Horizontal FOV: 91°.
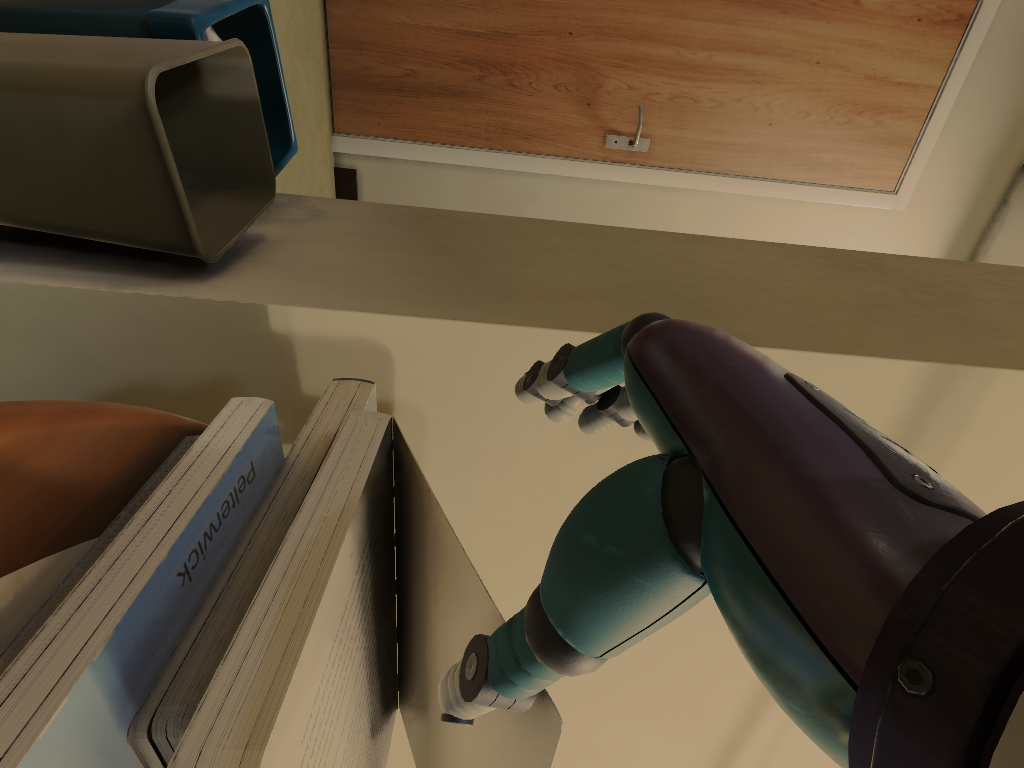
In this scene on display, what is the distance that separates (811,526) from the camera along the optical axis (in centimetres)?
7.2

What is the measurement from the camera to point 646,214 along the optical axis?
73.23 inches

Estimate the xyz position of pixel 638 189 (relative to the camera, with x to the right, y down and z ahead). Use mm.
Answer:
(453, -696, 1817)

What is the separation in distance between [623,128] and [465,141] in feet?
1.767

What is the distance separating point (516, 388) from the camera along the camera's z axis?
0.221 m

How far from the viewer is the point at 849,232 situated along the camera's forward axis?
6.215 ft

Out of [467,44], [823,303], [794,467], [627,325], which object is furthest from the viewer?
[467,44]

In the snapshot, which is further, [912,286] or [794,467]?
[912,286]

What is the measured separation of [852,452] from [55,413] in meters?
0.204

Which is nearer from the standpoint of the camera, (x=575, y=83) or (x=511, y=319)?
(x=511, y=319)

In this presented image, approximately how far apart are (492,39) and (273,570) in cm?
183.1

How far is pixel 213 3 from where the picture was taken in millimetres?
564

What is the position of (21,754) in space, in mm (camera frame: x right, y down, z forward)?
(-106, 80, 110)

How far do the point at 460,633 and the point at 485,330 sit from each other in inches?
11.68

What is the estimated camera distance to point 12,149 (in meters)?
0.406

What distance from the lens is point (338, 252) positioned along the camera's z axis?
1.936ft

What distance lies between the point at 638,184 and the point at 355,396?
1.762 metres

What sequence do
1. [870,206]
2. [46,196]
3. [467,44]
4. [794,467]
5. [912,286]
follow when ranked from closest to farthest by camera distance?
[794,467] → [46,196] → [912,286] → [467,44] → [870,206]

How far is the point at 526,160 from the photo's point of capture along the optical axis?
1.757 m

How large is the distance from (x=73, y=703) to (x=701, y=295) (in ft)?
1.932

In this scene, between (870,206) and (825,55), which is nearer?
(825,55)

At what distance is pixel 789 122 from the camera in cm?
171.4

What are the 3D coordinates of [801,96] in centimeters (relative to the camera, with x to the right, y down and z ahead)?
(95.5, -94.9, 167.6)
